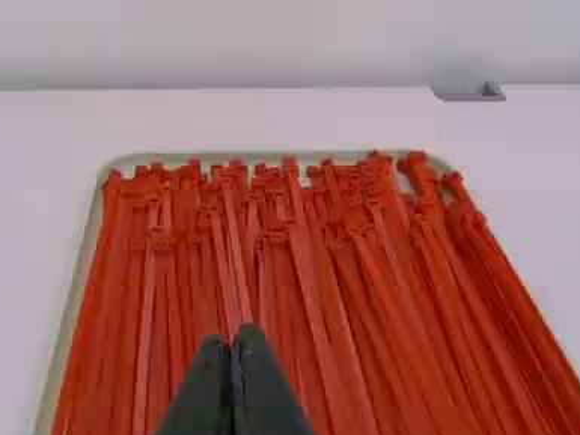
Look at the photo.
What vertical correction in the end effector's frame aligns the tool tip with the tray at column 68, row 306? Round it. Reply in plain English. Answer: The up/down offset of the tray at column 68, row 306 from the tool axis, in gripper coordinates, is 16 cm down.
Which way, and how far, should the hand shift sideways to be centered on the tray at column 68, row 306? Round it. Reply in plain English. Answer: Measured sideways from the fingers, the position of the tray at column 68, row 306 is 9 cm left.
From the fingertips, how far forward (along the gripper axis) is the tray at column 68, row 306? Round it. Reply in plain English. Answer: The axial distance from the jaws to the tray at column 68, row 306 is 19 cm.
